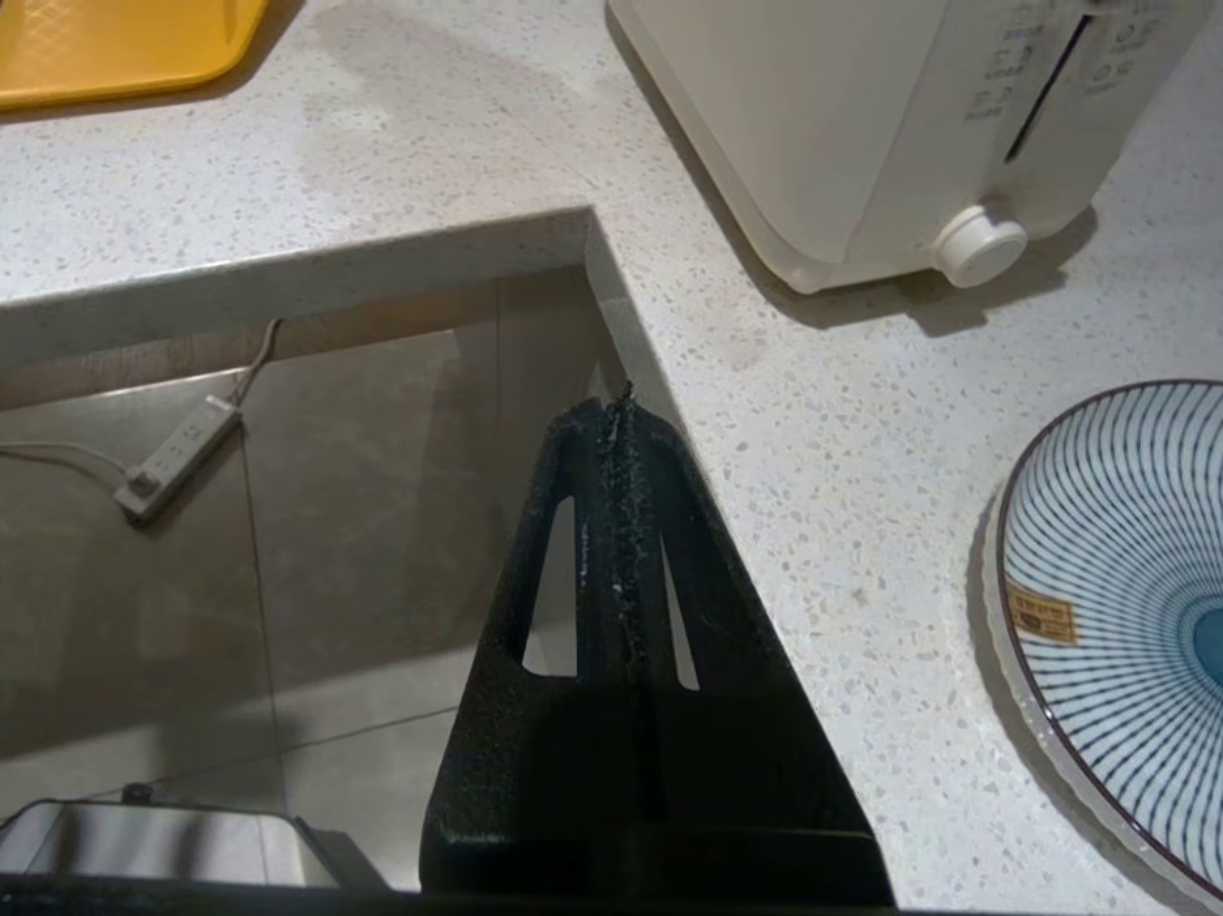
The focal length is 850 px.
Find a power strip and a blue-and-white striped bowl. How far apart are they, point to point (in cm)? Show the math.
Power strip: at (161, 474), depth ≈ 122.5 cm
Blue-and-white striped bowl: at (1176, 513), depth ≈ 29.2 cm
Offset in the image plane ≈ 76.5 cm
Depth offset = 122.5 - 29.2 = 93.3 cm
Straight-line distance = √(offset in the image plane² + depth offset²) = √(76.5² + 93.3²) = 120.7 cm
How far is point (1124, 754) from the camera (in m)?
0.251
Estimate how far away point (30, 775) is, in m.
1.043
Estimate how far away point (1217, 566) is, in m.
0.285
